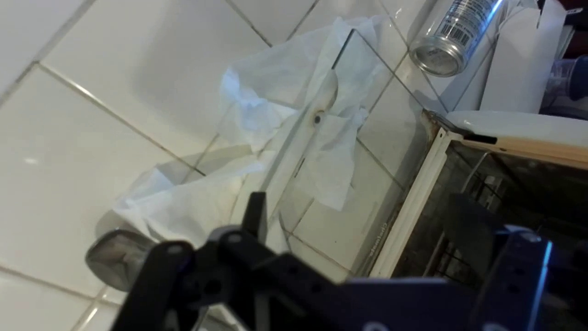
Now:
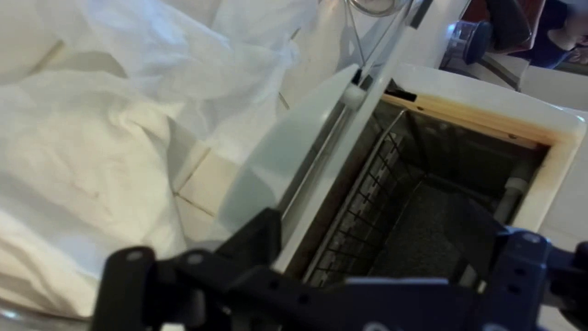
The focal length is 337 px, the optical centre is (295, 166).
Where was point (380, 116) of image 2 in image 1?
[471, 161]
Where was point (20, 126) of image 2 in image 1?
[198, 186]
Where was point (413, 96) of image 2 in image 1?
[494, 139]
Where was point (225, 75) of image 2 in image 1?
[318, 142]
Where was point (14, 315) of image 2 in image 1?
hidden
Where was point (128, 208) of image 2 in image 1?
hidden
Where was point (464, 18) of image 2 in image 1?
[564, 57]
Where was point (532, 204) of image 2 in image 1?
out of view
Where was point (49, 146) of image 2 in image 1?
[212, 198]
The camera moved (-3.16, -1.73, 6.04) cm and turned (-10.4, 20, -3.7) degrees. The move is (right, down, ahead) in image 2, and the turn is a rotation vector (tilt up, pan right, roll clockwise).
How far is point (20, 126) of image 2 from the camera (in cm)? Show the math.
Match in image 1: (198, 186)
Lens distortion: small
With the camera's turn undone = (198, 186) rotated by (10.4, -20, 3.7) degrees = (49, 110)
Parallax in x = 49 − 20 = 29 px
Pixels from centre = 49 − 295 = -246 px
Depth = (focal length × move right − pixels from centre × move ahead) ÷ parallax = (337 × (-3.16) − (-246) × 6.04) ÷ 29 = (-1064.92 − (-1485.84)) ÷ 29 = 420.92 ÷ 29 = 14.5 cm
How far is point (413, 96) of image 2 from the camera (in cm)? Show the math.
Match in image 1: (494, 139)
Lens distortion: small
With the camera's turn undone = (494, 139) rotated by (10.4, -20, 3.7) degrees = (364, 91)
Parallax in x = 364 − 413 = -49 px
Pixels from centre = 364 − 295 = 69 px
Depth = (focal length × move right − pixels from centre × move ahead) ÷ parallax = (337 × (-3.16) − 69 × 6.04) ÷ (-49) = (-1064.92 − 416.76) ÷ (-49) = -1481.68 ÷ (-49) = 30.2 cm
